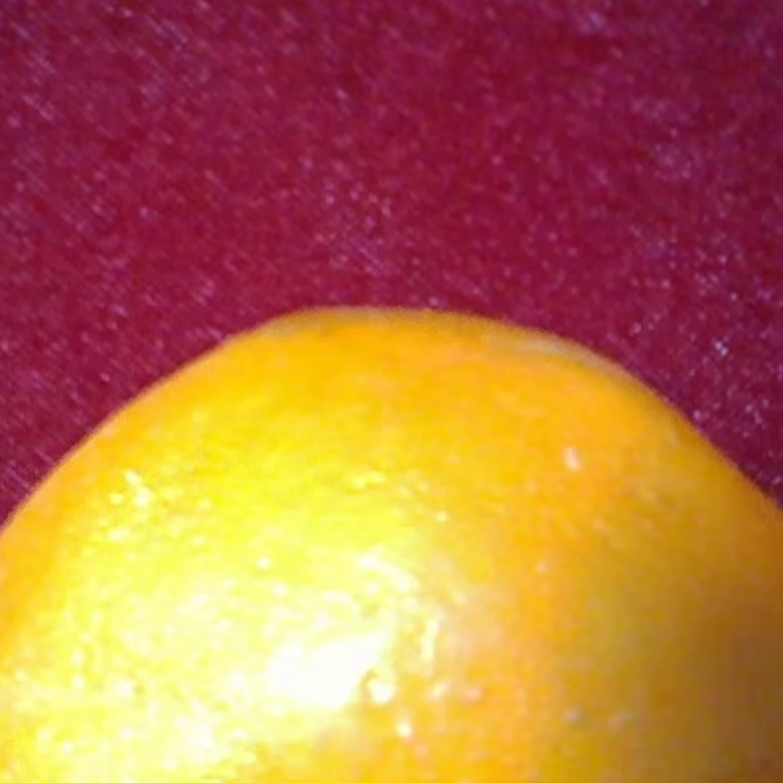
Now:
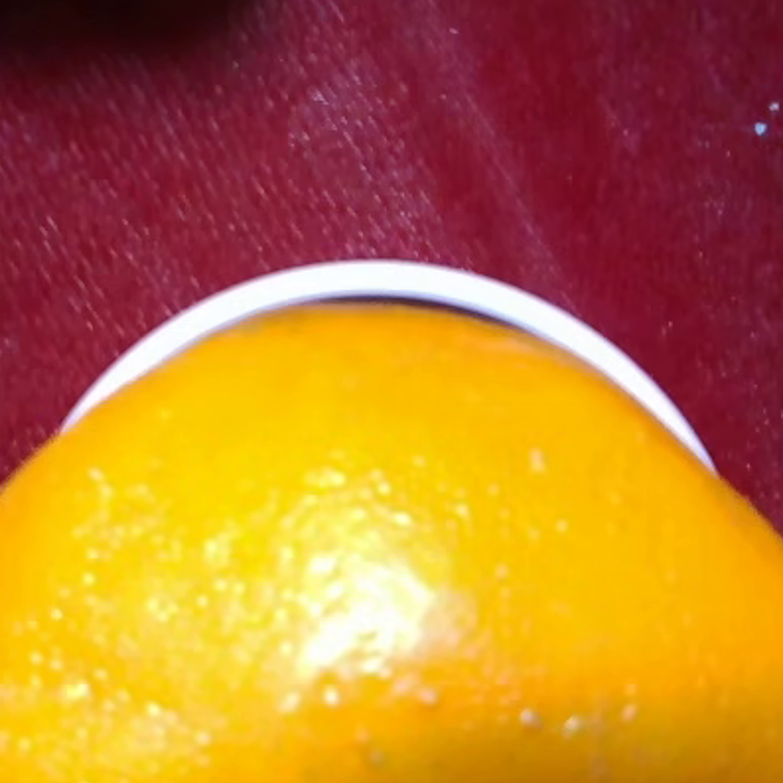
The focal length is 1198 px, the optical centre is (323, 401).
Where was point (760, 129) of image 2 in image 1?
out of view
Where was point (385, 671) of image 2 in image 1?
moved
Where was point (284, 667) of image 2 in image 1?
moved
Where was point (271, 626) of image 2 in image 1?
moved
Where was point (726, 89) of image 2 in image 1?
out of view
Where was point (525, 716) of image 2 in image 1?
moved
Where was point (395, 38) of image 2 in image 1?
out of view
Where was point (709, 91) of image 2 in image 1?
out of view
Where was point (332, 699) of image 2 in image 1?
moved
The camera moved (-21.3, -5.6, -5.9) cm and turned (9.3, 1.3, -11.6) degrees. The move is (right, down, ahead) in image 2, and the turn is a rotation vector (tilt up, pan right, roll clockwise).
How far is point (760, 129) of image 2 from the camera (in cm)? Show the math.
In image 1: out of view, so can't triangulate
Depth by eye ≈ 19.0 cm
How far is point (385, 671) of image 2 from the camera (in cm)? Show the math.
In image 1: it moved, so can't triangulate
Depth by eye ≈ 6.8 cm
